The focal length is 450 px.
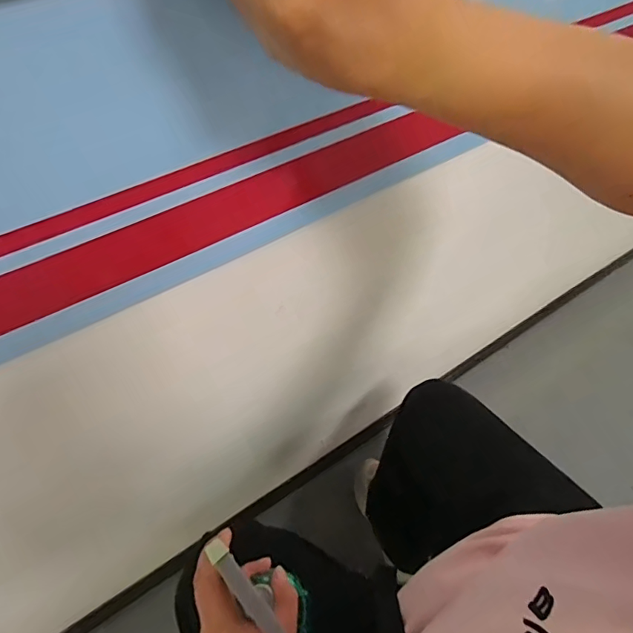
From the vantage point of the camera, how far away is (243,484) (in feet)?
2.740

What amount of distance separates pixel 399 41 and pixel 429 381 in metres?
0.669

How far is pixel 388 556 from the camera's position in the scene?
1.007 m

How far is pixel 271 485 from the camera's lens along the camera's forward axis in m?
0.878

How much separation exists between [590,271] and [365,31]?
63.8 centimetres

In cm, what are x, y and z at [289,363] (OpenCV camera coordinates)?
(-3.2, 6.4, 65.9)

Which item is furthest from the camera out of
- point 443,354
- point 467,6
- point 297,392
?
point 443,354

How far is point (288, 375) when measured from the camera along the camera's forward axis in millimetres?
670

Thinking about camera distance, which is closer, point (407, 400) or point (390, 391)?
point (407, 400)

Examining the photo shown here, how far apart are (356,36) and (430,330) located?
2.366 feet

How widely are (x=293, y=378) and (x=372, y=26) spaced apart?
53.4 centimetres

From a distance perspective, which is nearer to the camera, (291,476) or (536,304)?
(536,304)

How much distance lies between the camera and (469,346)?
2.850 ft

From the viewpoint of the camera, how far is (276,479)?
890 millimetres

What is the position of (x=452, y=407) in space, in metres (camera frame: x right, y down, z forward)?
(0.239, 0.156, 0.772)

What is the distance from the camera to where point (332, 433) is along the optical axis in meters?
0.968

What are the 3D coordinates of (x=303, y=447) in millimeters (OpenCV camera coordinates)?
(-18, 261, 945)

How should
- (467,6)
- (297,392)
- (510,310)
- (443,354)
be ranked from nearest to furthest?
(467,6) → (297,392) → (510,310) → (443,354)

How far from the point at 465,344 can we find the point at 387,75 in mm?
728

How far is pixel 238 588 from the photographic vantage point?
0.393m

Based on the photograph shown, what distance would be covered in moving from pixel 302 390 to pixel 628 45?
0.576 m

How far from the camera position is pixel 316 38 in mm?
190

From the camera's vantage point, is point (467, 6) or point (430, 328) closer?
point (467, 6)
